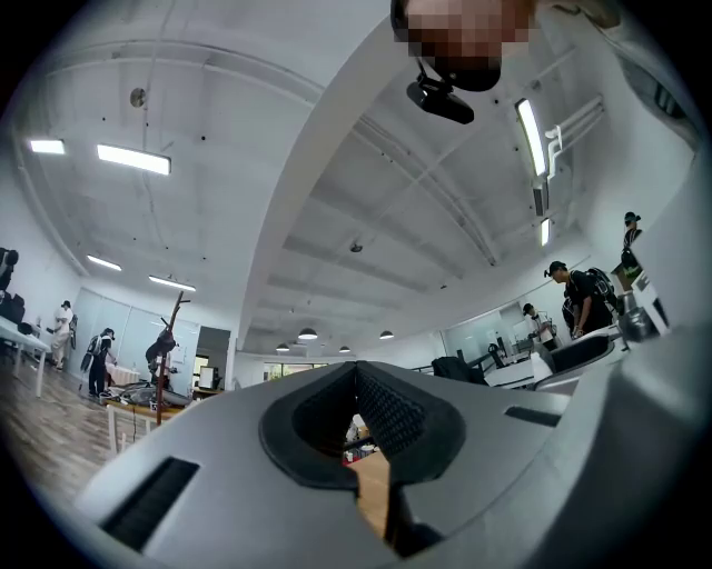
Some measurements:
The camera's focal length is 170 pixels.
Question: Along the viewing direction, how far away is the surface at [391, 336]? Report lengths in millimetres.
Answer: Roughly 5689 mm.

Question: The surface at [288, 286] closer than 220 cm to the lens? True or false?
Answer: False.

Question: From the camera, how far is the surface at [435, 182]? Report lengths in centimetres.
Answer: Roughly 205.9 cm.

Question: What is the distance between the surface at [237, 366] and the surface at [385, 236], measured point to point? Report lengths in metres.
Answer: Roughly 7.141 m.

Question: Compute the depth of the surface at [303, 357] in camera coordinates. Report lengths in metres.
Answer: Roughly 6.984 m.

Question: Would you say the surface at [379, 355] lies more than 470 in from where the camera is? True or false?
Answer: False.

